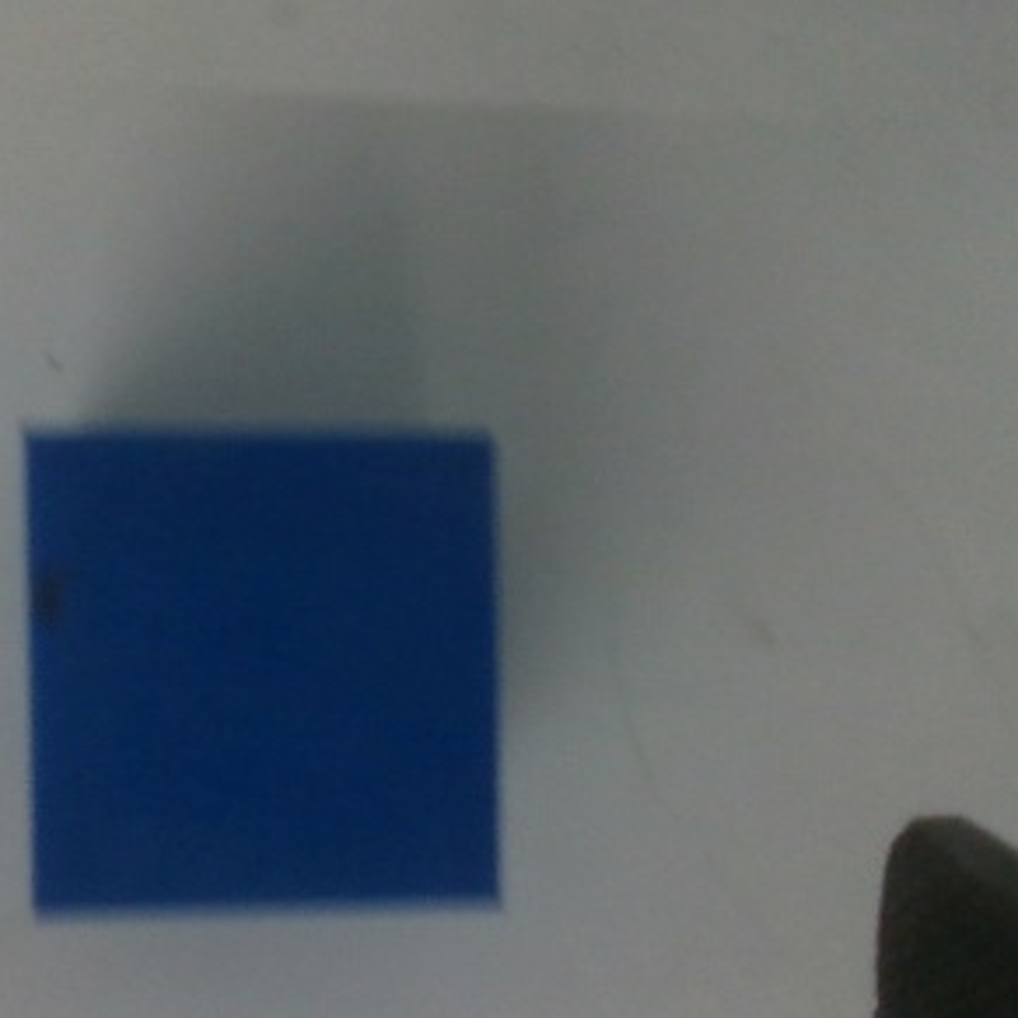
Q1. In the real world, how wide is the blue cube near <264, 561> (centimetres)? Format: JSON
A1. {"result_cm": 4.8}

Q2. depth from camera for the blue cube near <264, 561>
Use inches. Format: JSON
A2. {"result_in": 6.5}

